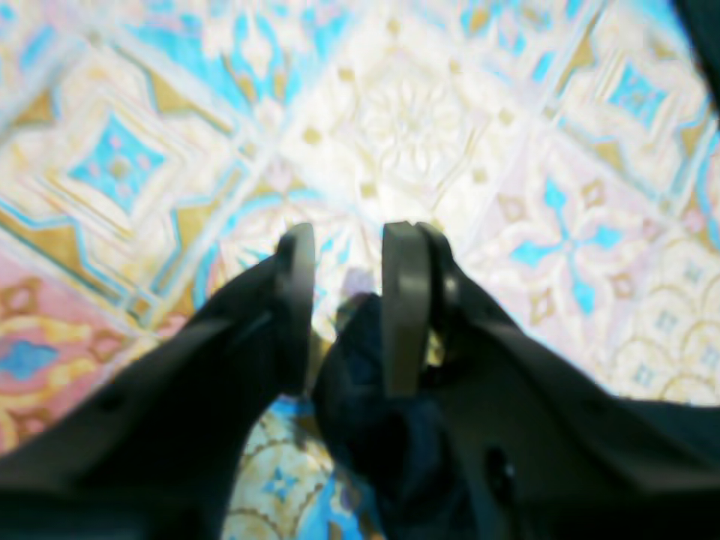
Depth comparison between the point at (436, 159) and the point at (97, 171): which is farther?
The point at (436, 159)
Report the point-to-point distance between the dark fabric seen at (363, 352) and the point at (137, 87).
About 0.140 m
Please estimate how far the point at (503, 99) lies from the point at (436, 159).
About 0.048 m
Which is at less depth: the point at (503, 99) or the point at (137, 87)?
The point at (137, 87)
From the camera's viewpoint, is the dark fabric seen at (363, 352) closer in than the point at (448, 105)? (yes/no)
Yes
